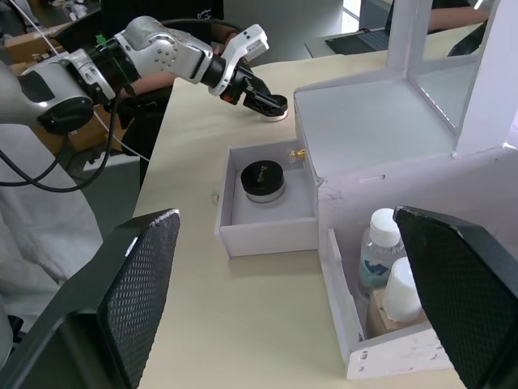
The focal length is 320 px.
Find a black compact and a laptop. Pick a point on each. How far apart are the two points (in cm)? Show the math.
Black compact: pixel (263, 181), depth ~ 38.0 cm
Laptop: pixel (367, 40), depth ~ 107.1 cm
Offset across the image ~ 61.8 cm
Depth offset = 107.1 - 38.0 = 69.1 cm
Straight-line distance = sqrt(offset across the image**2 + depth offset**2) = sqrt(61.8**2 + 69.1**2) = 92.7 cm
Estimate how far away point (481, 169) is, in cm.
25.7
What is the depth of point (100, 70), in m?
0.391
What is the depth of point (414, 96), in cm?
32.5
